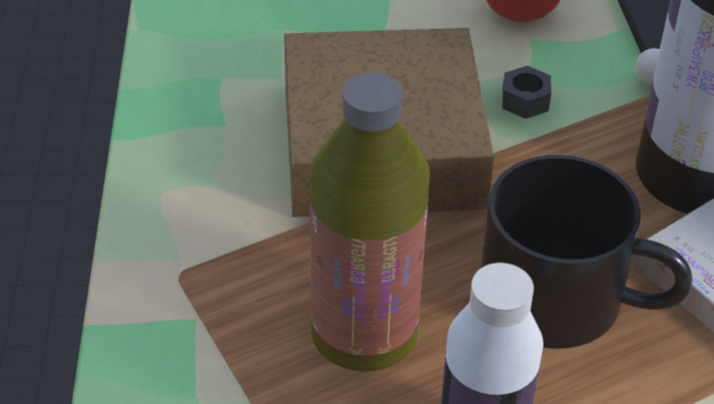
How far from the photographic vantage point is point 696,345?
0.853 meters

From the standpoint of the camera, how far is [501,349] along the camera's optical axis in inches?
27.91

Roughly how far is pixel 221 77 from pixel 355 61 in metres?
0.113

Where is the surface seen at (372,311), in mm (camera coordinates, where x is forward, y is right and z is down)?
(797, 9, 61)

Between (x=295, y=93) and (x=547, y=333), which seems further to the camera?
(x=295, y=93)

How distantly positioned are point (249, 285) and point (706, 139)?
0.960ft

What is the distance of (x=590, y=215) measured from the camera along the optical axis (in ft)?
2.881

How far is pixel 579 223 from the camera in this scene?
88.7 centimetres

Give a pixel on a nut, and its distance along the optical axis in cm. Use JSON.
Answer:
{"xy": [526, 83], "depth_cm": 100.6}

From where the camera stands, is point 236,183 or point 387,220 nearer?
point 387,220

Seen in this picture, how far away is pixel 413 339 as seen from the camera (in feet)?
2.766

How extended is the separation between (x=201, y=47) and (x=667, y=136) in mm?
341

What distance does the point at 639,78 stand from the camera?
1012 mm

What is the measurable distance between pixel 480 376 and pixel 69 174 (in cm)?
156.8

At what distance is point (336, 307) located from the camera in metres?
0.802

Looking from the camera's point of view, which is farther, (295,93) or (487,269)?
(295,93)

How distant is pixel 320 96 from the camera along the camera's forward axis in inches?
36.56

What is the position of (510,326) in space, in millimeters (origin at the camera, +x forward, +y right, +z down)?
(705, 75, 61)
